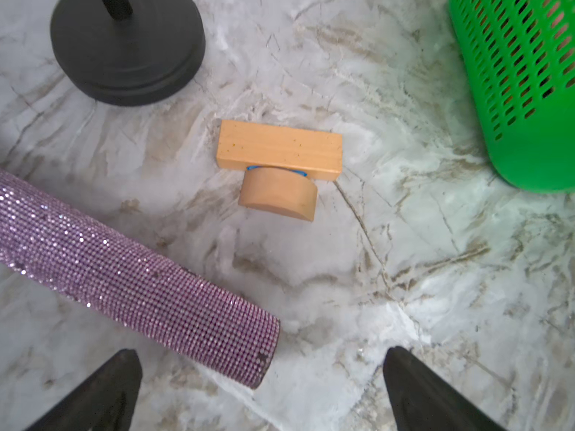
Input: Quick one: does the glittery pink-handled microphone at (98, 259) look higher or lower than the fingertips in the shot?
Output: higher
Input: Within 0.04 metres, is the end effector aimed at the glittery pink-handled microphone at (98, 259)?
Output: no
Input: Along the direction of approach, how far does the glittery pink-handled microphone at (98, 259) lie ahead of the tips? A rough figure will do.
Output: 4 centimetres
